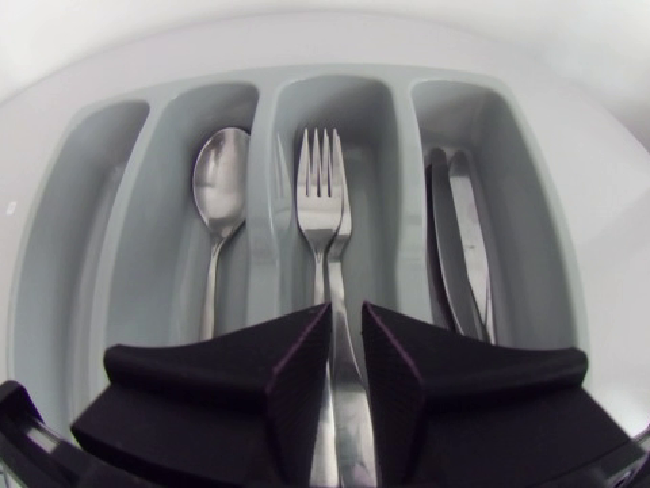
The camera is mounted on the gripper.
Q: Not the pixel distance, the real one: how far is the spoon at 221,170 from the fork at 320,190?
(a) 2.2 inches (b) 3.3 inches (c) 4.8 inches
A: a
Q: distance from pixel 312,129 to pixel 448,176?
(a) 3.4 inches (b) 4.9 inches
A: a
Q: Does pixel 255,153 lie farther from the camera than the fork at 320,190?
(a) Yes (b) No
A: b
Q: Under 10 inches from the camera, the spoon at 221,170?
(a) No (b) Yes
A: b
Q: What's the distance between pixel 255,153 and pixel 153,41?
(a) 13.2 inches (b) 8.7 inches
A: a
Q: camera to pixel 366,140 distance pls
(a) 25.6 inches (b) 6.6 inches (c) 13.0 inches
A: b
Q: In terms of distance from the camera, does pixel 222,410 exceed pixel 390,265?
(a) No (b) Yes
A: a
